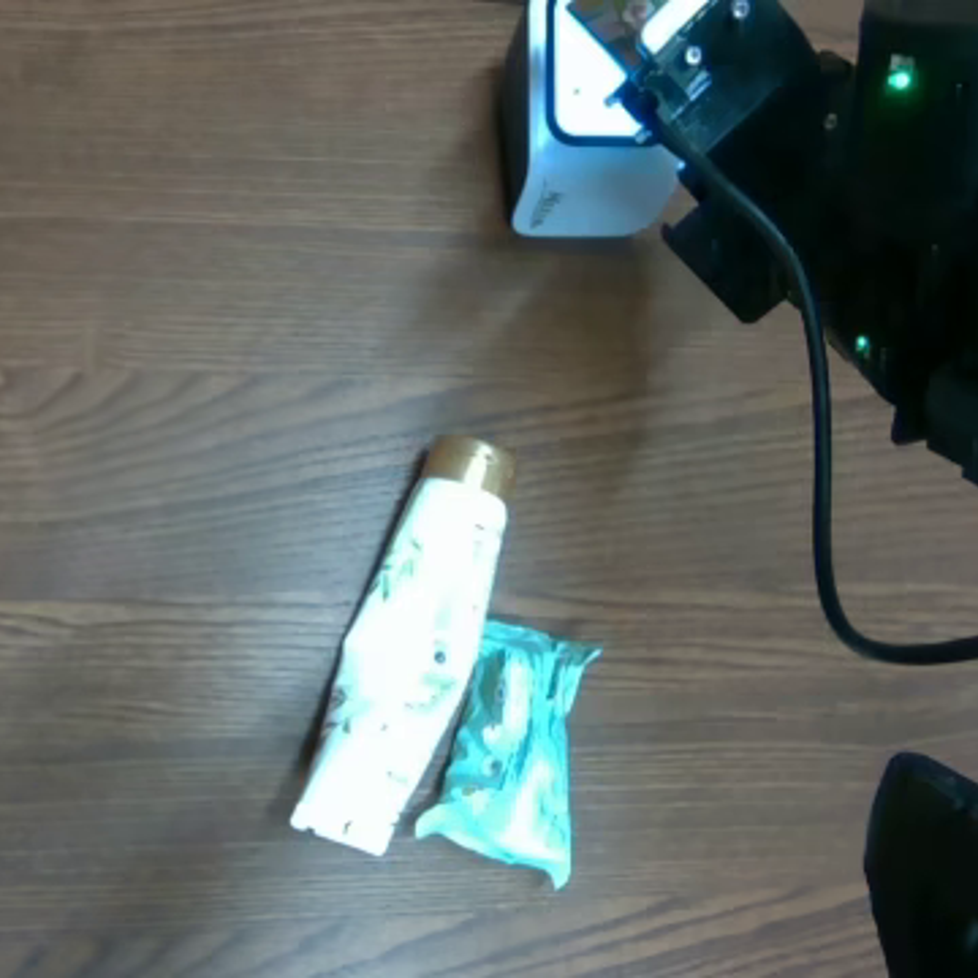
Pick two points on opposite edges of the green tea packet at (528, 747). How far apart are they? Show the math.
Physical span ≈ 11.4 cm
Edge pixels: (489, 858), (565, 642)
Span in pixels = √((565 − 489)² + (858 − 642)²) = 229 px
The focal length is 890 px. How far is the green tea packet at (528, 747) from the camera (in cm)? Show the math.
Depth = focal length × physical span / span in pixels = 890 × 11.4 / 229 = 44.3 cm
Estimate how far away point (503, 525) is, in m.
0.46
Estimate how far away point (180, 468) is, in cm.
47.0
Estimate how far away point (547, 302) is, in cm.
52.3
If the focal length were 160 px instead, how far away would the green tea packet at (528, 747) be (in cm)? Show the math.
Depth = focal length × physical span / span in pixels = 160 × 11.4 / 229 = 8.0 cm
